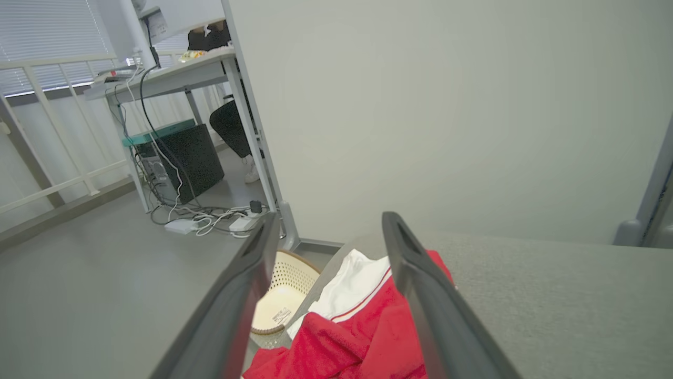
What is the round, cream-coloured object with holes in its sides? A basket
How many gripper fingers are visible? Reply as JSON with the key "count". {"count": 2}
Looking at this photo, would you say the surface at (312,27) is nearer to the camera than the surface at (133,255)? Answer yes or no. Yes
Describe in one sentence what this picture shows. A gripper's two dark fingers point toward red and white fabric on a grey surface beside a pale partition, with a desk, cables and a white railing in the background.
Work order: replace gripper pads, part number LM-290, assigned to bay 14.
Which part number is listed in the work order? The part number listed is LM-290.
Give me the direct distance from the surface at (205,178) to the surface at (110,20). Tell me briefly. My estimate is 95.4 cm.
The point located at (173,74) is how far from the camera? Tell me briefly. The depth is 98.0 cm.
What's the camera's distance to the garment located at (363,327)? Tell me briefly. That's 23.6 cm.
